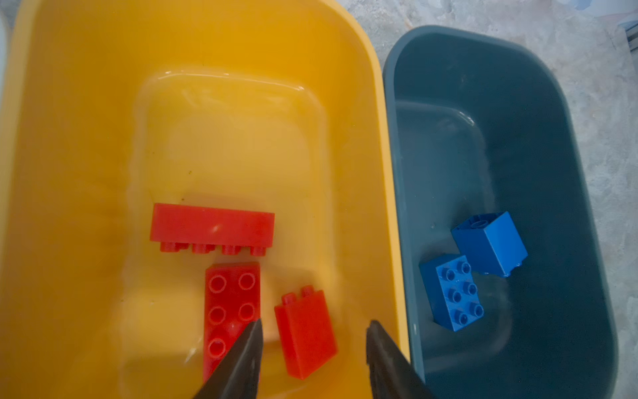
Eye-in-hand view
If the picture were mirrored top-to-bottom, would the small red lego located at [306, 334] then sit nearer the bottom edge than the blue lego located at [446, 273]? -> no
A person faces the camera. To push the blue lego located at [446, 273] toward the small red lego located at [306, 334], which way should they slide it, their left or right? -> right
